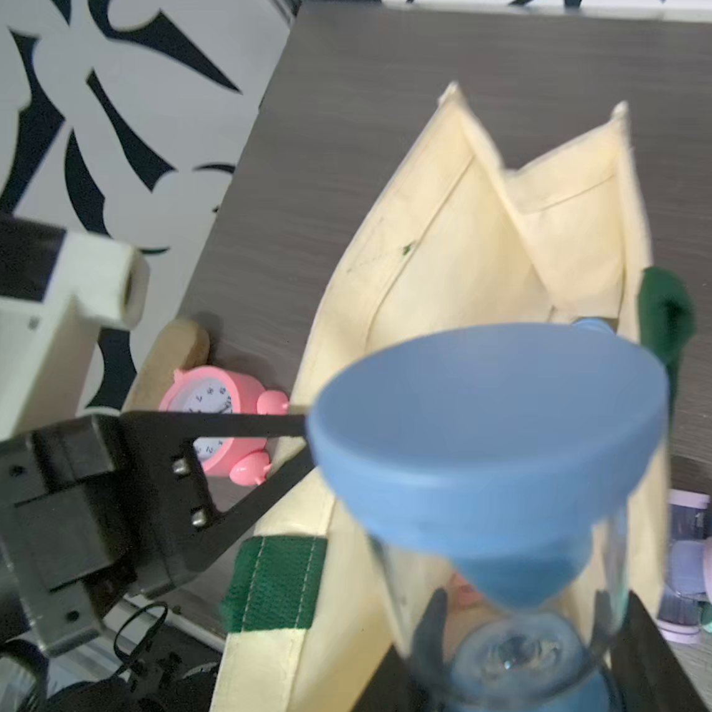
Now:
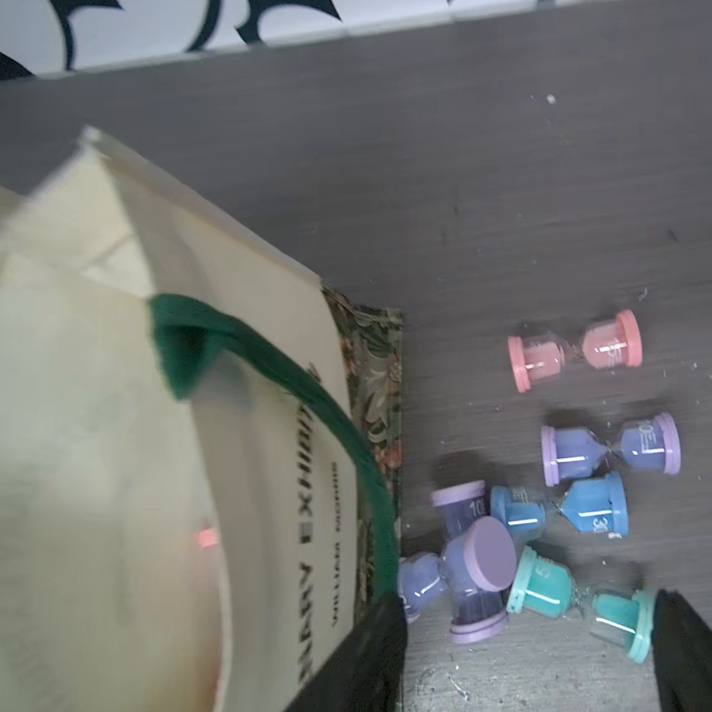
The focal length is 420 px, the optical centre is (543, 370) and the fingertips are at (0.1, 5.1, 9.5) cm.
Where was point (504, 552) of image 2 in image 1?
out of view
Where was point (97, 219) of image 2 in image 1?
[577, 174]
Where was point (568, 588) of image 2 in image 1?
out of view
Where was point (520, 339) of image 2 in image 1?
out of view
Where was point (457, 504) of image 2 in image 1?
[684, 508]
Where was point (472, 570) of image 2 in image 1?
[710, 582]
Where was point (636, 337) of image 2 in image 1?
out of view
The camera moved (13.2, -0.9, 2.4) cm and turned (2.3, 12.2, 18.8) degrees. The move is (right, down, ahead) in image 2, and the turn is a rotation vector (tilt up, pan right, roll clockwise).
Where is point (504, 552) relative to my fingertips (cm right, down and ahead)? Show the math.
Match in image 1: out of view, so can't triangulate
Depth by eye ≈ 29.1 cm
Right of the camera ≈ -2.7 cm
Down from the camera ≈ 11.7 cm
From the fingertips = (right, down, depth) - fingertips = (-2.7, 11.7, 29.1) - (0.1, 5.1, 9.5) = (-2.8, 6.6, 19.6) cm
Is that point where the fingertips would close? no
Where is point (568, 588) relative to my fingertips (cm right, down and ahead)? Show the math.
Match in image 1: out of view, so can't triangulate
Depth by eye ≈ 30.6 cm
Right of the camera ≈ 1.8 cm
Down from the camera ≈ 14.8 cm
From the fingertips = (right, down, depth) - fingertips = (1.8, 14.8, 30.6) - (0.1, 5.1, 9.5) = (1.7, 9.7, 21.1) cm
Is that point where the fingertips would close? no
